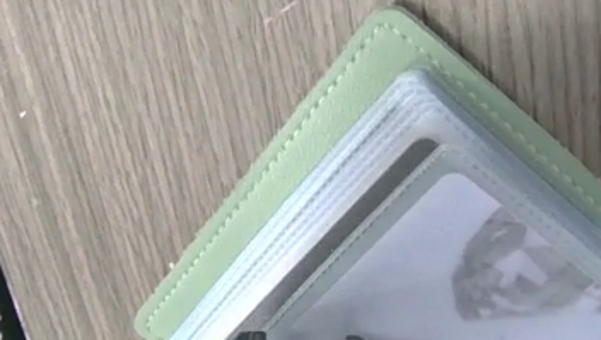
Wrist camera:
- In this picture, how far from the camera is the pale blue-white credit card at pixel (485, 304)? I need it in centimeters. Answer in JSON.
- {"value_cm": 13.7}
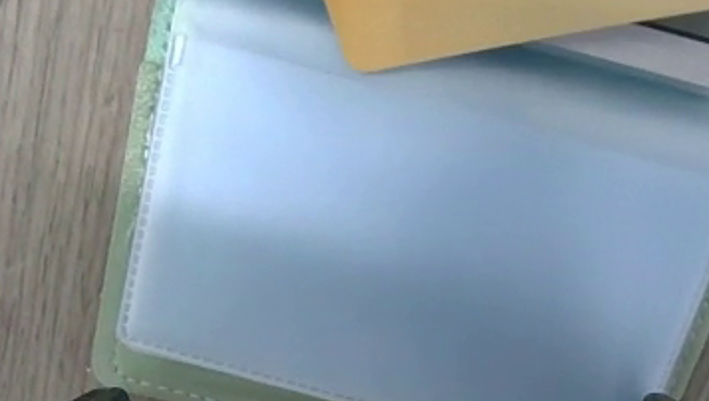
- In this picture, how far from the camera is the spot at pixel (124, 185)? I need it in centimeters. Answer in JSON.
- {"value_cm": 15.1}
